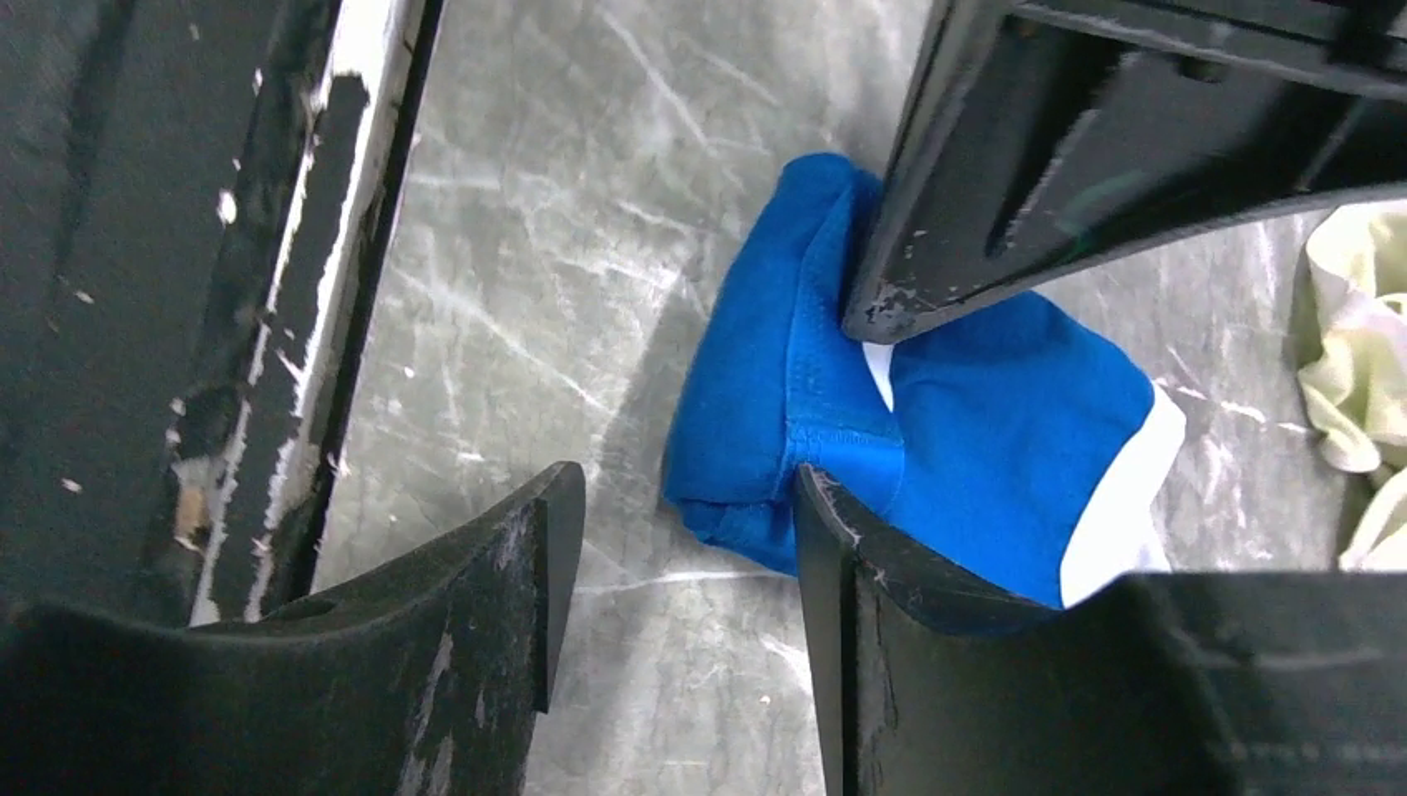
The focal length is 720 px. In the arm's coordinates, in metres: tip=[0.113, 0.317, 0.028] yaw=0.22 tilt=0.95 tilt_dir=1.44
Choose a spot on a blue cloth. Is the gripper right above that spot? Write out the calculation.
Blue cloth: at (974, 465)
Spot straight below the gripper: (680, 482)
Offset right in the picture ≈ 0.084 m
Offset up in the picture ≈ 0.000 m
Picture right, in the arm's axes = (cos(yaw), sin(yaw)) = (cos(0.22), sin(0.22)) = (0.976, 0.218)
Picture up, in the arm's axes = (-sin(yaw), cos(yaw)) = (-0.218, 0.976)
Move = offset right · picture right + offset up · picture up = 0.084 · (0.976, 0.218) + 0.000 · (-0.218, 0.976) = (0.082, 0.018) m
Target = tip + move = (0.113, 0.317) + (0.082, 0.018) = (0.195, 0.335) m
Length of the move = √(0.082² + 0.018²) = 0.084 m
Lined up (within 0.02 m)? 0.084 ≥ 0.02, so no
